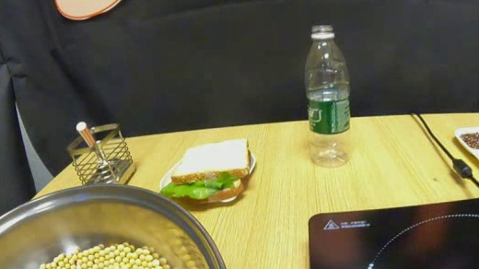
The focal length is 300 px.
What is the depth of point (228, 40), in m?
0.590
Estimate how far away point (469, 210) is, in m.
0.243
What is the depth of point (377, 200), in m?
0.361
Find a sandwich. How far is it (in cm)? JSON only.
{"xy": [208, 175], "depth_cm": 42.3}
